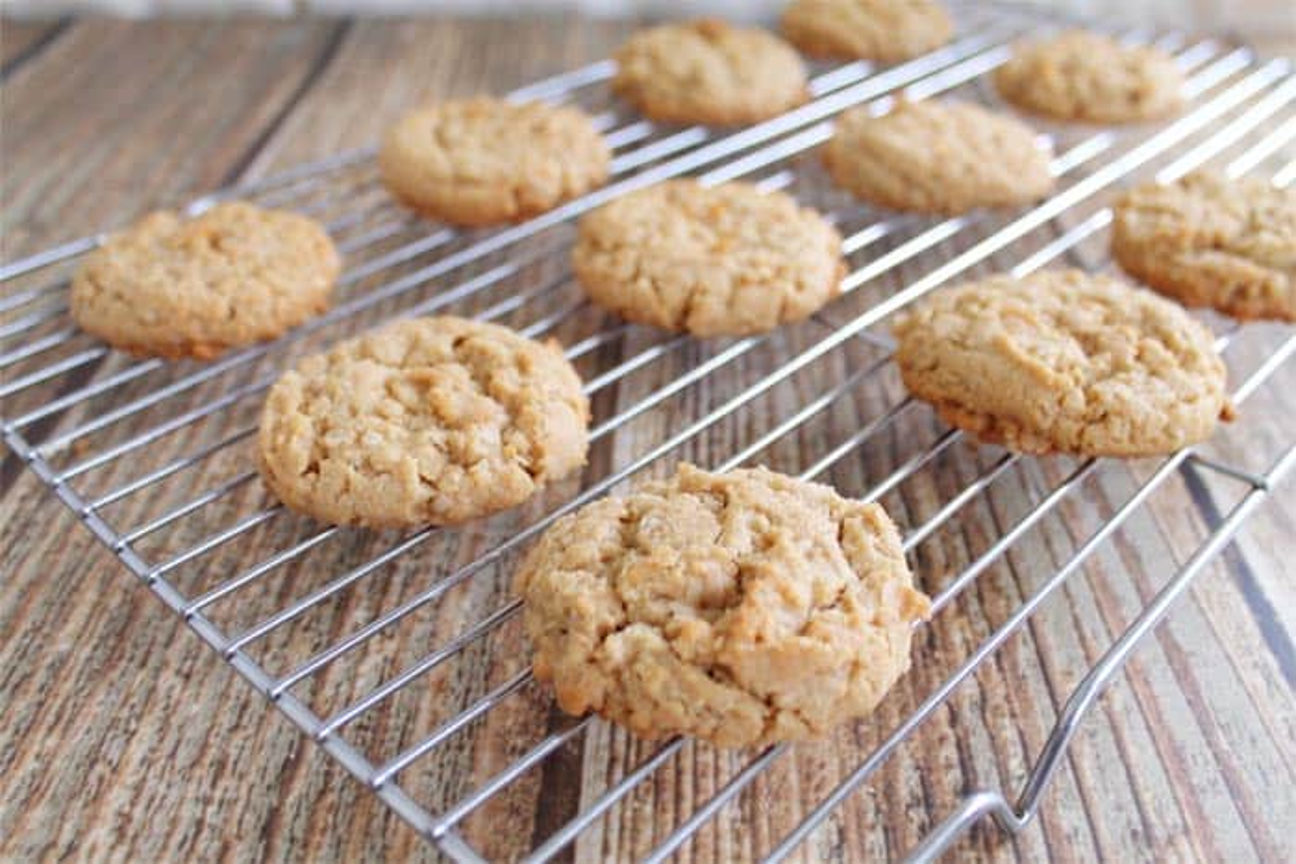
Q: What's the distance from my viewpoint to the round cookie at (722,609)? I need it in inches.
A: About 12.0 inches from the camera.
Q: What distance is the spot at (450,446) from the camera at? I need it in inches.
A: I'd estimate 13.8 inches.
Q: depth from camera for the spot at (967,631)
I need it in inches.
A: Maybe 13.6 inches.
Q: what is distance of the spot at (1156,365) to the camera
I need it in inches.
A: 14.6 inches or so.
Q: Determine whether the spot at (1215,720) is positioned at a distance of less than 10 inches from the camera. Write 1 for yes and 0 for no.
A: 0
Q: Say how far the round cookie at (722,609) is from the spot at (450,446). I need it in inches.
A: Roughly 2.8 inches in a straight line.
Q: I need the actual distance from the spot at (967,631) to the spot at (1156,365), not the on-screen one. I need it in inches.
A: Roughly 2.7 inches.
